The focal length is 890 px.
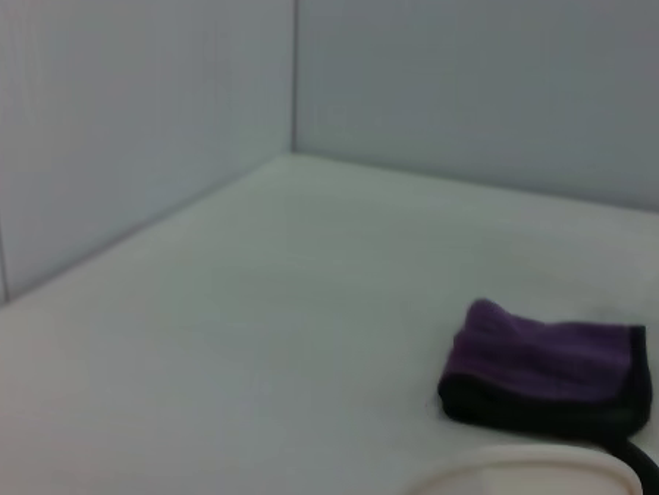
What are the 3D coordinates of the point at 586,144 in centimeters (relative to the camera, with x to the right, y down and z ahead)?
(22.1, -8.8, 78.2)

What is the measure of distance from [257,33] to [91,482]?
0.48m

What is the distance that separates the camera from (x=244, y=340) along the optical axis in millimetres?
519

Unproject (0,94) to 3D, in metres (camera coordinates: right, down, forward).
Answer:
(-0.187, -0.087, 0.517)

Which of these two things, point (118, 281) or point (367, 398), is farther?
point (118, 281)

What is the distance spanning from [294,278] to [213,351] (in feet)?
0.38

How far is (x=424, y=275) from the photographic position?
622mm

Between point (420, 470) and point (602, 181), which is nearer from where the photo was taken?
point (420, 470)

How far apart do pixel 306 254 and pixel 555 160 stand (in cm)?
27.6

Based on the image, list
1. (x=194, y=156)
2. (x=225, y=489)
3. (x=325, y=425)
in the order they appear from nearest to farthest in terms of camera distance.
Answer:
(x=225, y=489) < (x=325, y=425) < (x=194, y=156)

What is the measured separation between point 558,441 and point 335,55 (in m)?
0.49

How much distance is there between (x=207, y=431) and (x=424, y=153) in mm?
465

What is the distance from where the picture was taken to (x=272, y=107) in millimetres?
829

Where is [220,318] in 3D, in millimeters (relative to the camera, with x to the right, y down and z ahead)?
(-66, 43, 543)

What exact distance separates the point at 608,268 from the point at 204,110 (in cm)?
33.4

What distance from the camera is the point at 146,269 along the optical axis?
603mm

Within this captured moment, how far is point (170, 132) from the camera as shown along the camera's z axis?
0.68m

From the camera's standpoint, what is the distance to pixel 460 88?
2.636 ft

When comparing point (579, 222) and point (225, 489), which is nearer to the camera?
point (225, 489)

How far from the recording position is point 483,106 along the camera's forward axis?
2.628ft

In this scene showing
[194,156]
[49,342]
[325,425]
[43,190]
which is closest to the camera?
[325,425]

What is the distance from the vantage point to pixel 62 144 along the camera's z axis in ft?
1.88

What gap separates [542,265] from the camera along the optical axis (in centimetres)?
65.2
